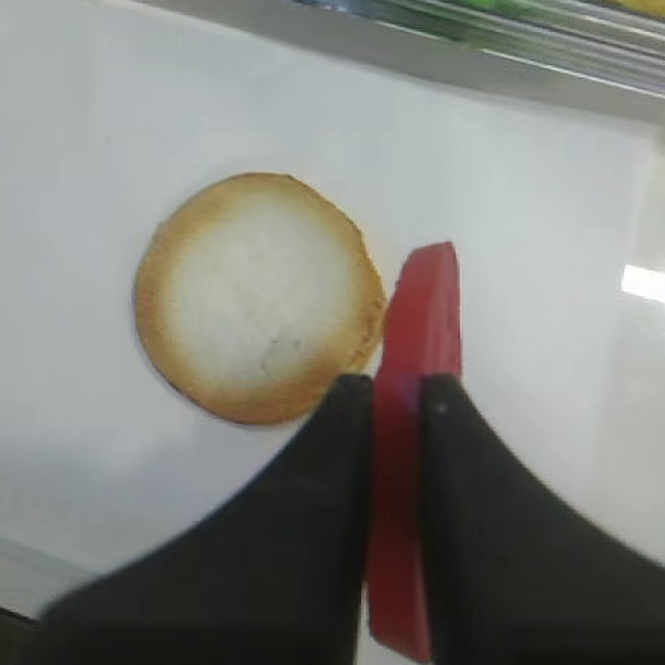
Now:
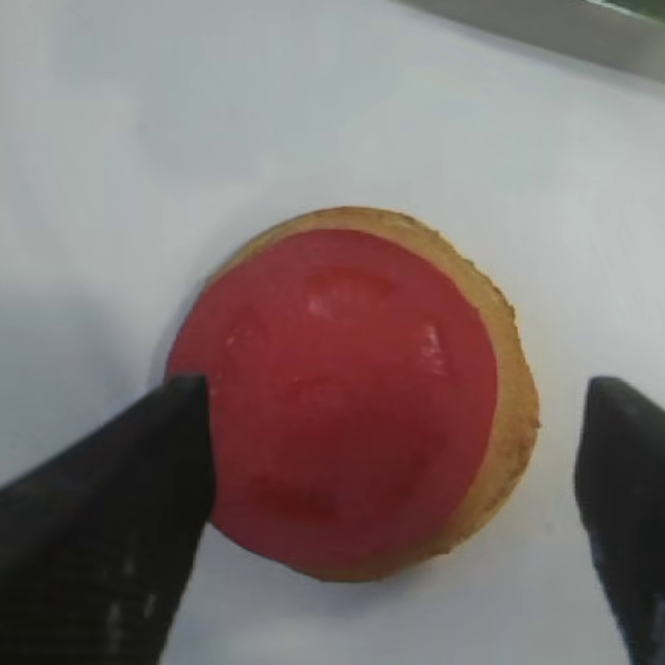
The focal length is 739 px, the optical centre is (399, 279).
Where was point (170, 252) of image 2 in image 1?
[132, 217]
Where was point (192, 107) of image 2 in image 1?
[145, 119]
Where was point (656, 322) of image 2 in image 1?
[468, 242]
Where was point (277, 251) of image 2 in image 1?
[200, 201]
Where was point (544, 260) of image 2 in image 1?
[390, 205]
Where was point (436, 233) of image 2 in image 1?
[306, 185]
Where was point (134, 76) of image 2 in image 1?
[105, 101]
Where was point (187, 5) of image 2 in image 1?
[140, 52]
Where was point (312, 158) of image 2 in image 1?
[228, 148]
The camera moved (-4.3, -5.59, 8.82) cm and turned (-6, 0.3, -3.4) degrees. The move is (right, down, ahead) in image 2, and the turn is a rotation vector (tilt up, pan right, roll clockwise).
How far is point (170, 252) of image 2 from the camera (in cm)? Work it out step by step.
Match in image 1: (132, 217)
Lens distortion: small
With the camera's turn undone = (132, 217) rotated by (6, -0.3, 3.4) degrees = (130, 122)
Parallax in y = 122 − 252 = -130 px
Pixels from centre = 122 − 279 = -157 px
Depth = (focal length × move down − pixels from centre × move ahead) / parallax = (739 × (-5.59) − (-157) × 8.82) / (-130) = (-4131.01 − (-1384.74)) / (-130) = -2746.27 / (-130) = 21.1 cm
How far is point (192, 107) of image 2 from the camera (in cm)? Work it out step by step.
Match in image 1: (145, 119)
Lens distortion: small
With the camera's turn undone = (145, 119) rotated by (6, -0.3, 3.4) degrees = (146, 20)
Parallax in y = 20 − 107 = -87 px
Pixels from centre = 20 − 279 = -259 px
Depth = (focal length × move down − pixels from centre × move ahead) / parallax = (739 × (-5.59) − (-259) × 8.82) / (-87) = (-4131.01 − (-2284.38)) / (-87) = -1846.63 / (-87) = 21.2 cm
